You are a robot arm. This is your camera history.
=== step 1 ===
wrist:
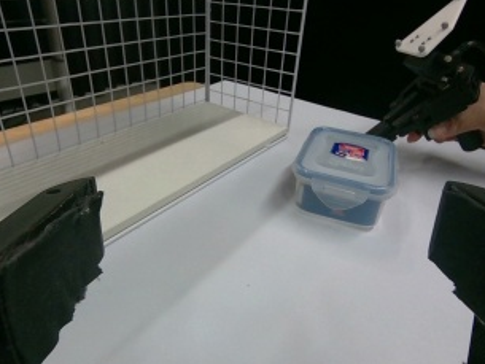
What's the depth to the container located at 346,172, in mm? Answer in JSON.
{"answer_mm": 329}
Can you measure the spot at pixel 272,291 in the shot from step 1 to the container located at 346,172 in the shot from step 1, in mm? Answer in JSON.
{"answer_mm": 138}
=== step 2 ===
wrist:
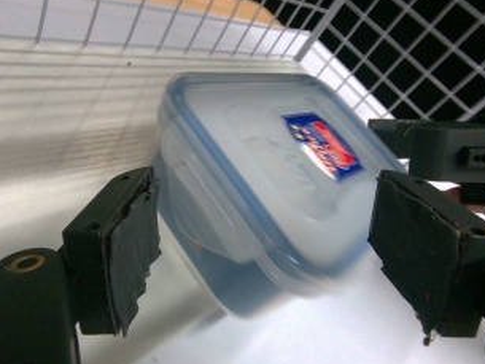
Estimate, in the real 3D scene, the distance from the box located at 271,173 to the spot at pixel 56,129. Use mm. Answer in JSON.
{"answer_mm": 95}
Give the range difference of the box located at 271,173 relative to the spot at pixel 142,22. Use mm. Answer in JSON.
{"answer_mm": -118}
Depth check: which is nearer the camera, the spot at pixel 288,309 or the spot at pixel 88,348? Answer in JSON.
{"answer": "spot at pixel 88,348"}
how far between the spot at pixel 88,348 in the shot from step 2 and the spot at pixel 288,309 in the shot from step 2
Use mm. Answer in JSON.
{"answer_mm": 100}
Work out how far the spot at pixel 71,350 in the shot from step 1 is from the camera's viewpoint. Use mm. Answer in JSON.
{"answer_mm": 205}
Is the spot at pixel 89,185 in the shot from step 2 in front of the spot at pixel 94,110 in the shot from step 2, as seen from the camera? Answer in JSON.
{"answer": true}
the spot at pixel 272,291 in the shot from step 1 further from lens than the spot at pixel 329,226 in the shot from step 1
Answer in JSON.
{"answer": false}
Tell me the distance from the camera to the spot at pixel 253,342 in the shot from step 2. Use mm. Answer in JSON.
{"answer_mm": 151}
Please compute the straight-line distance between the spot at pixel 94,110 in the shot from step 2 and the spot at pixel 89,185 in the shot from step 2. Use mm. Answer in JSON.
{"answer_mm": 46}
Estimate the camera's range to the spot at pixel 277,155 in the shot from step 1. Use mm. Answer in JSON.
{"answer_mm": 453}
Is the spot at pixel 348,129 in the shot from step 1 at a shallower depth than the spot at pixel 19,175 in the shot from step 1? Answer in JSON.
{"answer": false}
